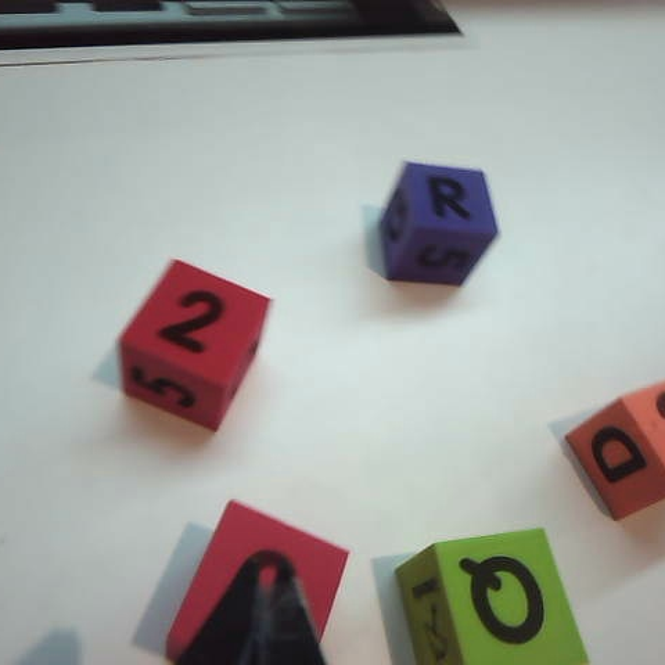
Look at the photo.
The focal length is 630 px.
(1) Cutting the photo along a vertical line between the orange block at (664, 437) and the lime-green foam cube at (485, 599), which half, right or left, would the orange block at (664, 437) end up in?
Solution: right
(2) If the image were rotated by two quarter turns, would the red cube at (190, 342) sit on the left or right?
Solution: right
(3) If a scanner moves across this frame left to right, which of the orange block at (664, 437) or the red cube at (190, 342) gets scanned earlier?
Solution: the red cube
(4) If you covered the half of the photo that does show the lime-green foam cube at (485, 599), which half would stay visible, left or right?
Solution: left
